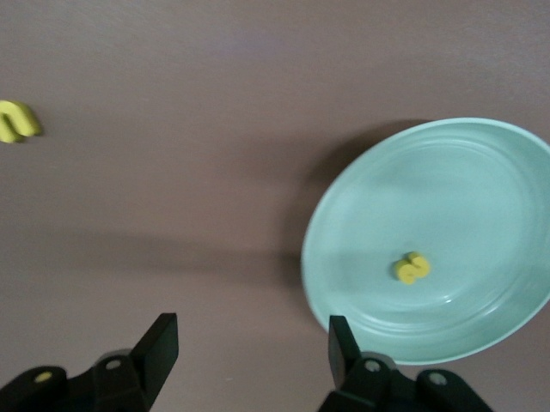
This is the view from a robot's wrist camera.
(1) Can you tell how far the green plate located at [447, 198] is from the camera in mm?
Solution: 243
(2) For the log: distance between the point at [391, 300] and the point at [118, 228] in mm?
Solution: 224
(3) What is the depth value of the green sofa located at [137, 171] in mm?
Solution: Not in frame.
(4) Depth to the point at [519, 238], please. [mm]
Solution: 254
